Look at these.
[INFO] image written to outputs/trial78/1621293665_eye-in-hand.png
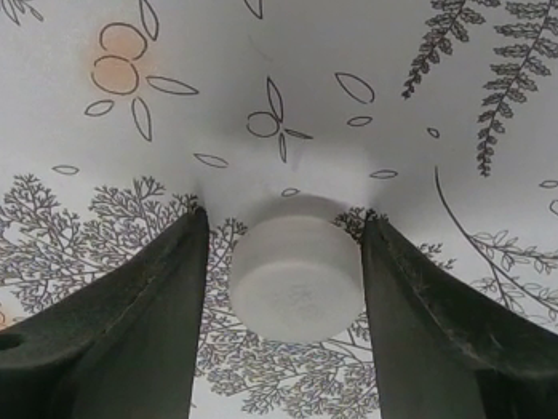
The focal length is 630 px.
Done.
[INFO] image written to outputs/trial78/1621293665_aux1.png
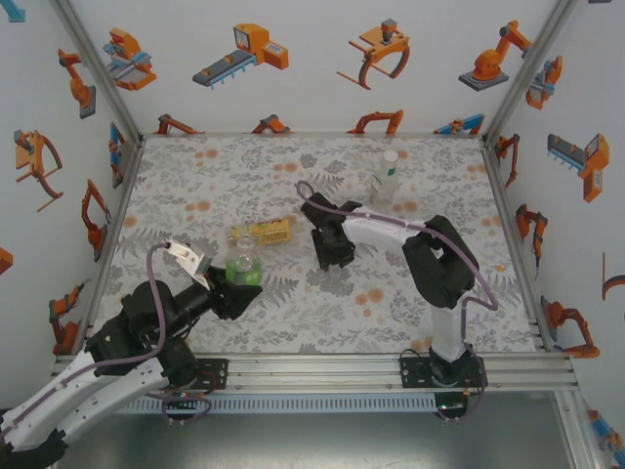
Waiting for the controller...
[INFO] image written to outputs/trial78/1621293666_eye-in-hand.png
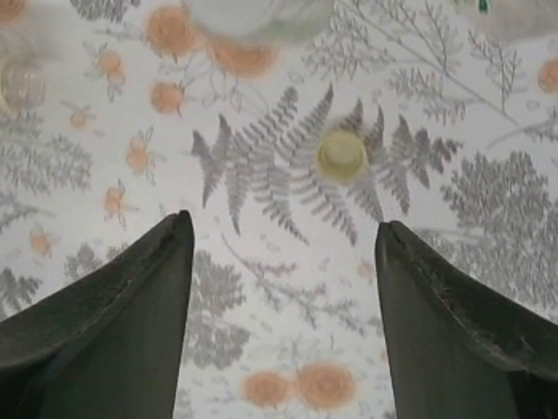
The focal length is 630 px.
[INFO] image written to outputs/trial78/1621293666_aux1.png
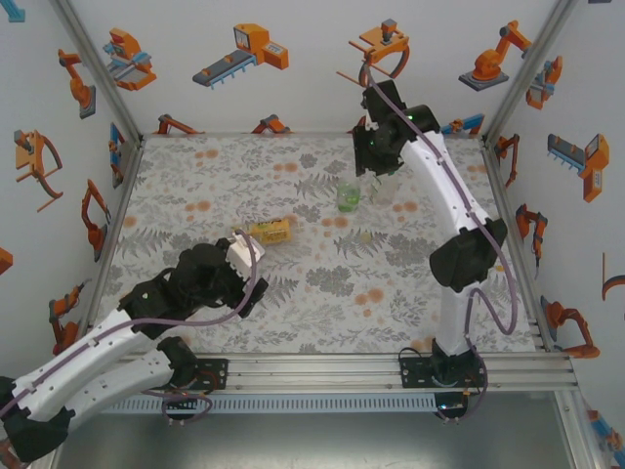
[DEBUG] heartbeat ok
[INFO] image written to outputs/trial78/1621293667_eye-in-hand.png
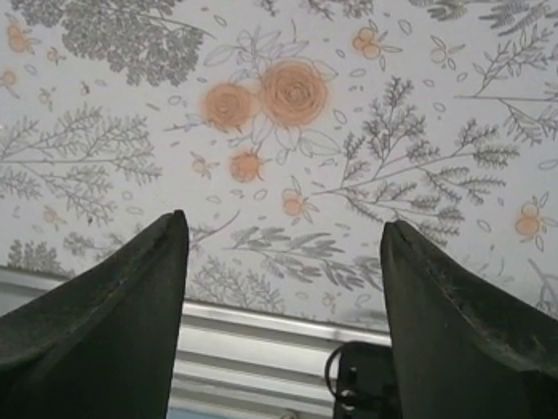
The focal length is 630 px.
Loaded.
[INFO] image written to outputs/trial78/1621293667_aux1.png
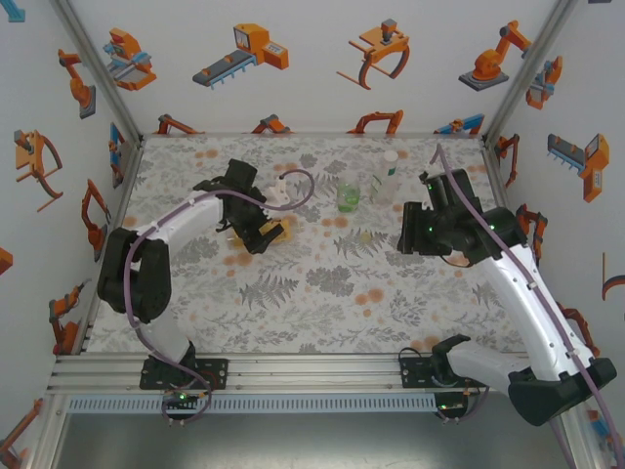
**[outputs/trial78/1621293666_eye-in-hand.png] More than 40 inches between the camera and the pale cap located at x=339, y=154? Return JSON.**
{"answer": false}

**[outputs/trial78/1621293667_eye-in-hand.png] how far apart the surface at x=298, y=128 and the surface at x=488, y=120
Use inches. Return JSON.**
{"answer_in": 4.3}

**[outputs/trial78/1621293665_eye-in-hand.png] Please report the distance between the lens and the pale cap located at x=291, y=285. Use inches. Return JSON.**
{"answer_in": 5.8}

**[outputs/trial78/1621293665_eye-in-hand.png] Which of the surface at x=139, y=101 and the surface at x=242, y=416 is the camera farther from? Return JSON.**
{"answer": "surface at x=242, y=416"}

